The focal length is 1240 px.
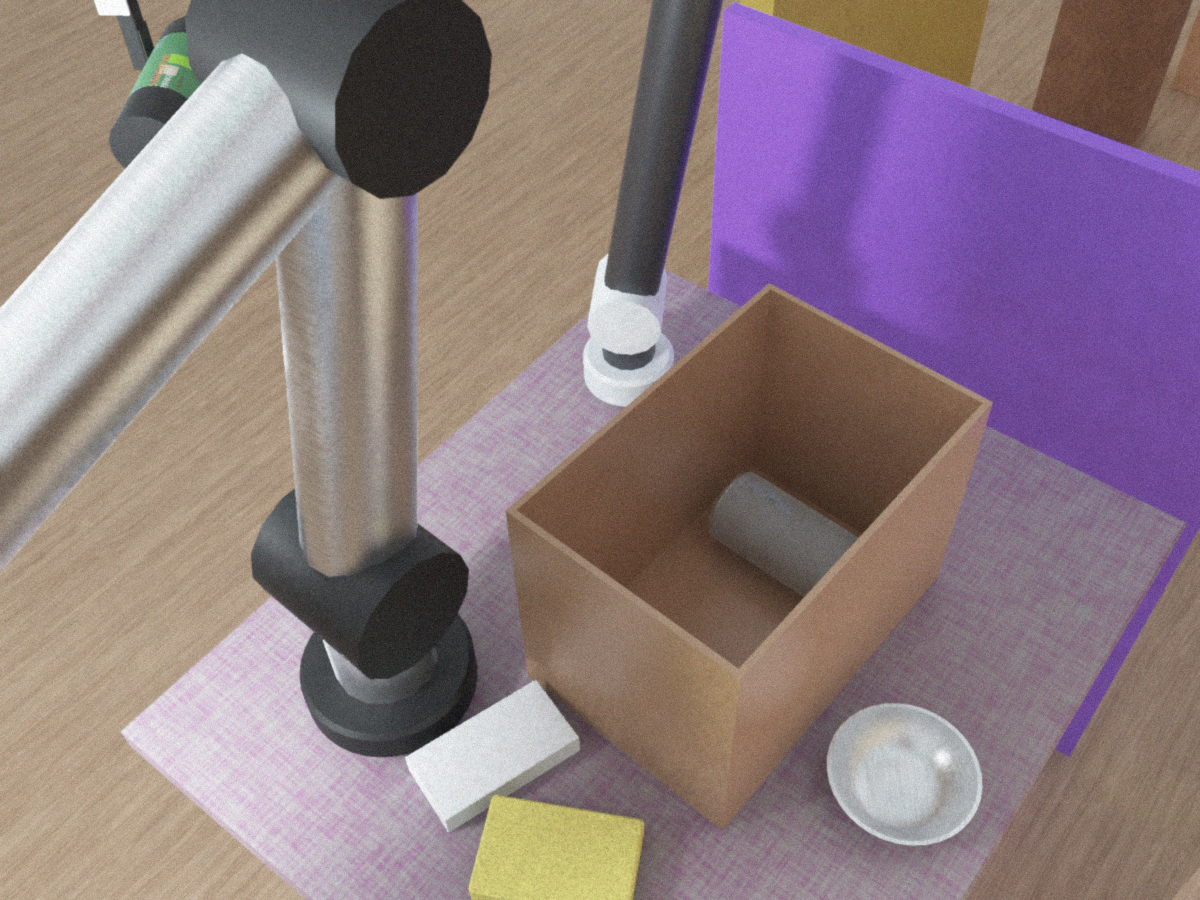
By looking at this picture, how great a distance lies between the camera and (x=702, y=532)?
1.096 m

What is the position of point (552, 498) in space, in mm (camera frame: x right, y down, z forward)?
(-34, 34, 875)

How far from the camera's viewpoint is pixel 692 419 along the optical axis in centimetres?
99.1

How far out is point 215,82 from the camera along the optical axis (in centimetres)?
60.3

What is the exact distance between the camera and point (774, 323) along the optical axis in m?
1.002

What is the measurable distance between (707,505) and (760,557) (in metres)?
0.096

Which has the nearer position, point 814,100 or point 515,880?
point 515,880

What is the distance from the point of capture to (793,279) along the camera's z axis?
142.4 cm

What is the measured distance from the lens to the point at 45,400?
58.2 cm

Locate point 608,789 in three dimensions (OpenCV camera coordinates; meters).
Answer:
(0.006, 0.259, 0.944)

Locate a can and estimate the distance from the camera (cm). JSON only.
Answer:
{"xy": [777, 532], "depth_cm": 101.9}

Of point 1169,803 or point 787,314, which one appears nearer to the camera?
point 787,314

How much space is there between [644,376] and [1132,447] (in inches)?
20.22

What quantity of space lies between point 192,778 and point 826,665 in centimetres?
49.3

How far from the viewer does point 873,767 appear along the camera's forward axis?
94.6 centimetres

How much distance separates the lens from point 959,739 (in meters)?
0.931

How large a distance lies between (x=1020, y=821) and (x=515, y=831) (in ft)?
3.143

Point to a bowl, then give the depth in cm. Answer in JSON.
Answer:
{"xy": [904, 774], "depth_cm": 94.2}

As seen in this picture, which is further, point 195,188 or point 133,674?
point 133,674
